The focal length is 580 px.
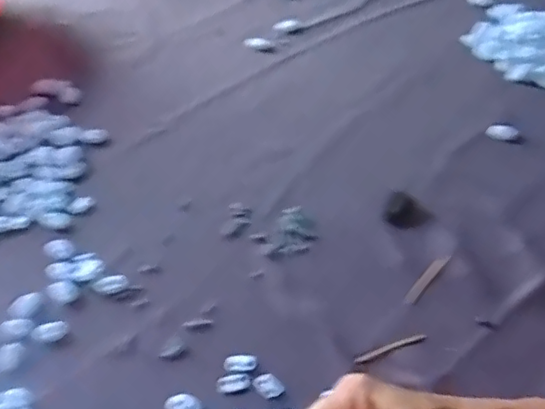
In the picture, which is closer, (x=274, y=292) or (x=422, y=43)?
(x=274, y=292)

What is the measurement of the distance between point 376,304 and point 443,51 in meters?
0.34

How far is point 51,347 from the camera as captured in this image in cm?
48.5

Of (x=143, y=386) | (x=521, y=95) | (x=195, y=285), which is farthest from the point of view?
(x=521, y=95)

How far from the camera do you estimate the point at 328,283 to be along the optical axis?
19.63 inches

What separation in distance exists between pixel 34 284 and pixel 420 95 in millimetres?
429

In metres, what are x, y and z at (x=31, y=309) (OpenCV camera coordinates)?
(-0.204, 0.089, 0.503)

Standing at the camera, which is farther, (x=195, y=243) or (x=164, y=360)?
(x=195, y=243)

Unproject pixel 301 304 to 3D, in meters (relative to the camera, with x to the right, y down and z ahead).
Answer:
(0.025, 0.084, 0.489)

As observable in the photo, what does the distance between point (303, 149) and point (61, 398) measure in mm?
332

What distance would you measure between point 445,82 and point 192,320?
384 mm

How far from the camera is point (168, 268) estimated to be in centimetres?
52.4

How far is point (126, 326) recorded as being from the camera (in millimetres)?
496

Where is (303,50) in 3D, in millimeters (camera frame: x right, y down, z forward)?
(38, -186, 704)

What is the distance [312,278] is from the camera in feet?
1.65

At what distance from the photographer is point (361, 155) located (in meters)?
0.59

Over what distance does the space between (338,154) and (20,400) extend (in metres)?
0.37

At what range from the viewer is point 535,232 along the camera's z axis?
52.0 centimetres

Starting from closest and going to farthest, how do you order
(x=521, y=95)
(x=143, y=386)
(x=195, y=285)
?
(x=143, y=386) → (x=195, y=285) → (x=521, y=95)

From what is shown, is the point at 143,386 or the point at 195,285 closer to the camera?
the point at 143,386

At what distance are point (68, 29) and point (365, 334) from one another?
20.13 inches

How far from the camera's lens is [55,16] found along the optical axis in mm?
760

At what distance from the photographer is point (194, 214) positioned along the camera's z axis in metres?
0.57
